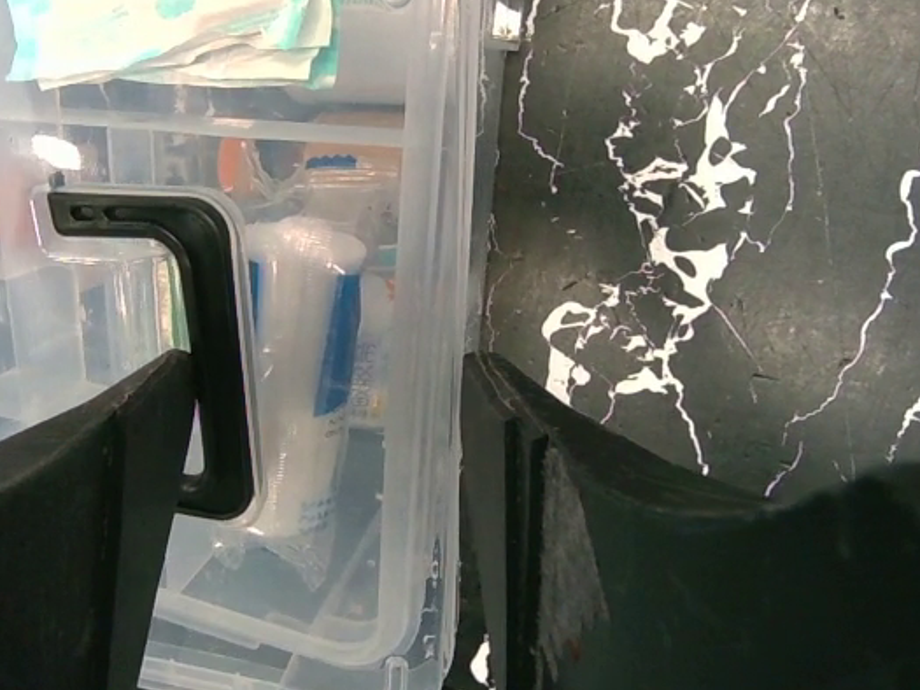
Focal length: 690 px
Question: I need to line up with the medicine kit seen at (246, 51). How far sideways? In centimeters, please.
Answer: Left by 1.9 cm

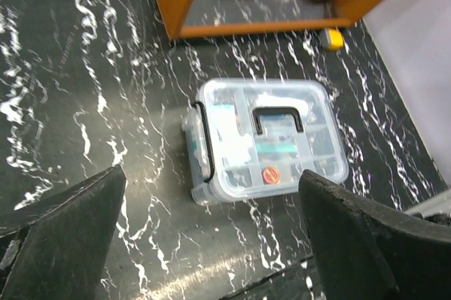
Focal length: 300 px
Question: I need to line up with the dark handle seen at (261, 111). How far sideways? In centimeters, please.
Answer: Right by 6.8 cm

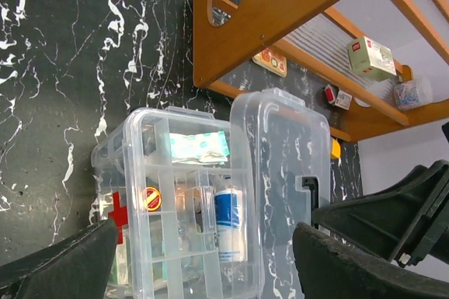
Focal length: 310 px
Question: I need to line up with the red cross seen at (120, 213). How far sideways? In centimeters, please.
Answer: Left by 9.1 cm

